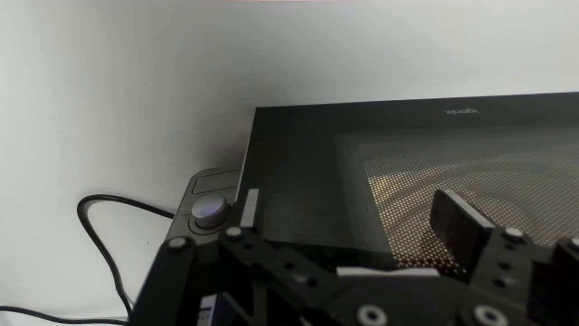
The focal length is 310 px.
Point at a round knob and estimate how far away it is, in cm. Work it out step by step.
Position in the image: (211, 210)
Edge pixels: (193, 217), (228, 203)
Apparent size = √((228 − 193)² + (217 − 203)²) = 38 px
Actual size ≈ 3.0 cm
Distance = focal length × actual size ÷ apparent size = 310 × 3.0 ÷ 38 = 24.5 cm
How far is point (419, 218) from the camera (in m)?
0.174
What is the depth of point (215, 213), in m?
0.256
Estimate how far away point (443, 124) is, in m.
0.252
